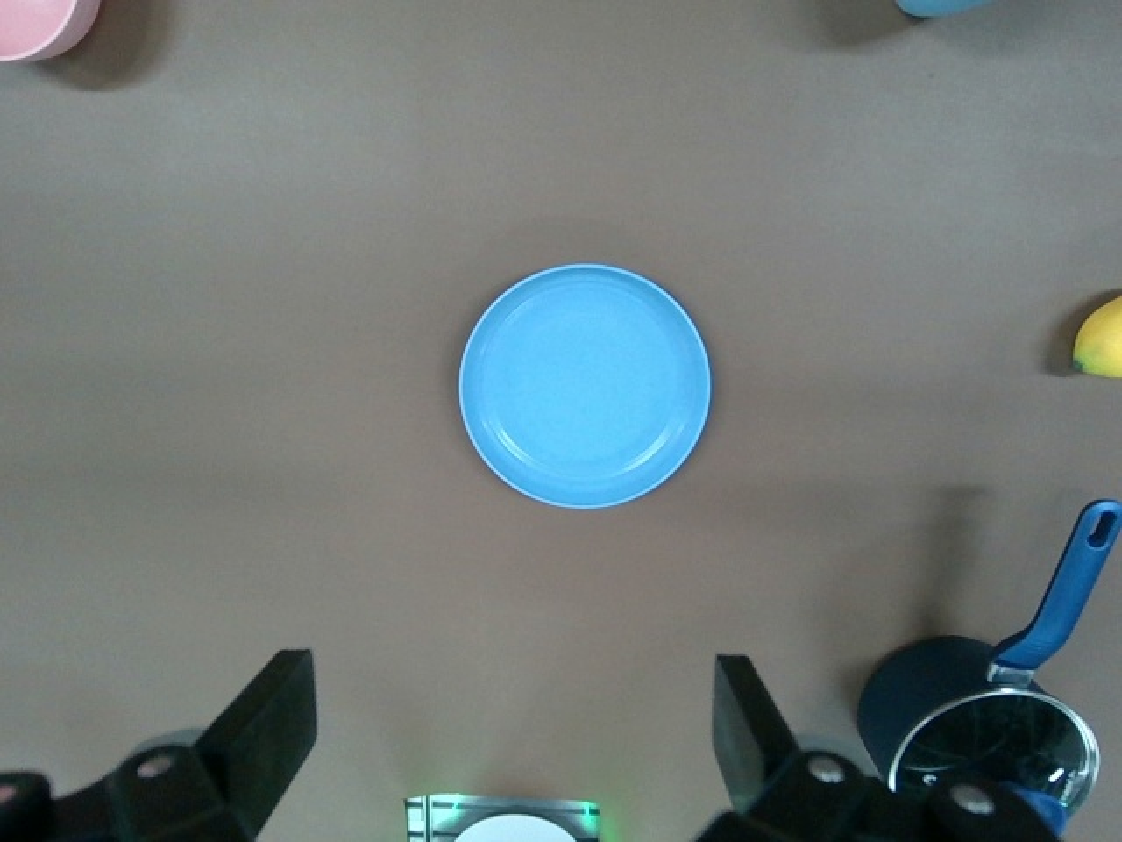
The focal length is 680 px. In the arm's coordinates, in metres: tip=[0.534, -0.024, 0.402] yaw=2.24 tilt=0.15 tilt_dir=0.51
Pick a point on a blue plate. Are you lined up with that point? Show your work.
Blue plate: pixel (586, 363)
Spot straight below the gripper: (558, 370)
Gap right in the image ≈ 0.022 m
Gap up in the image ≈ 0.005 m
Image right, in the arm's axes = (cos(yaw), sin(yaw)) = (cos(2.24), sin(2.24)) = (-0.620, 0.784)
Image up, in the arm's axes = (-sin(yaw), cos(yaw)) = (-0.784, -0.620)
Move = gap right × image right + gap up × image up = 0.022 × (-0.620, 0.784) + 0.005 × (-0.784, -0.620) = (-0.018, 0.014) m
Goal = tip + move = (0.534, -0.024) + (-0.018, 0.014) = (0.516, -0.010) m
Length of the move = √((-0.018)² + 0.014²) = 0.023 m
Lined up (within 0.02 m)? 0.023 ≥ 0.02, so no
